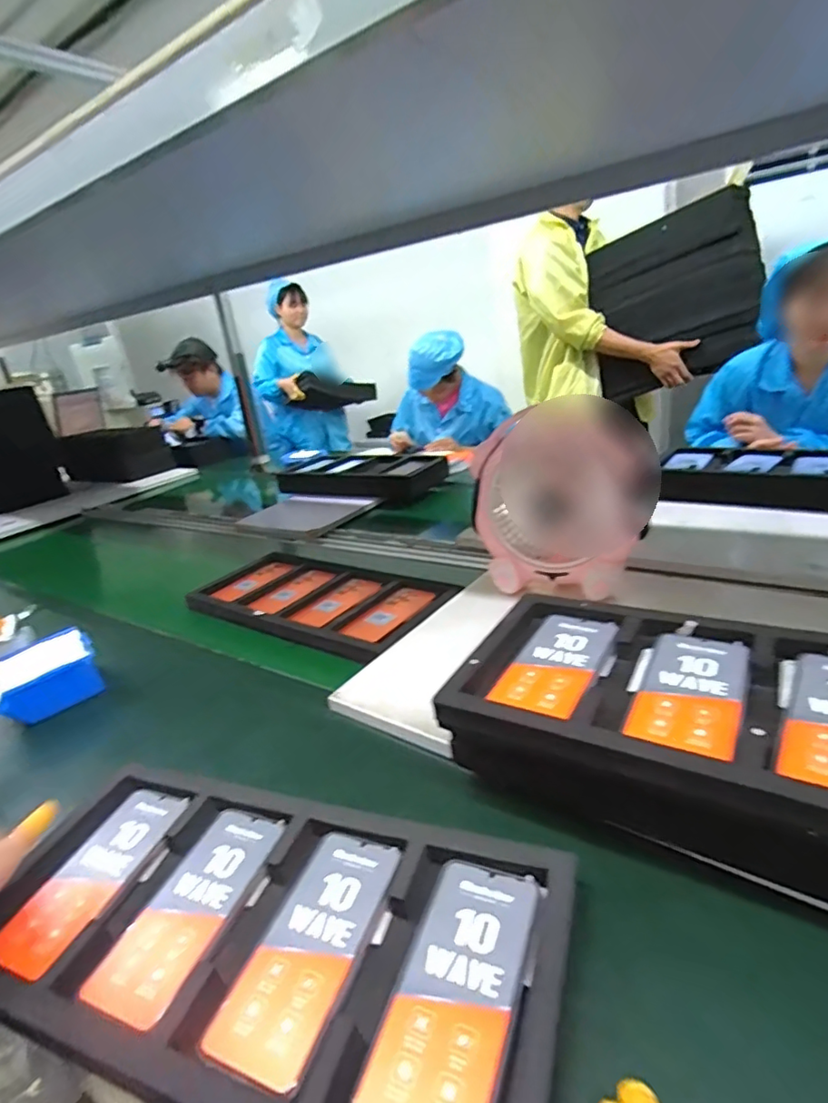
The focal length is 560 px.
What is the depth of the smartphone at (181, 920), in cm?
45.8
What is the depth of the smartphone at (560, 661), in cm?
53.8
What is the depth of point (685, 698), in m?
0.472
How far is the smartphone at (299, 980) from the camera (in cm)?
41.3
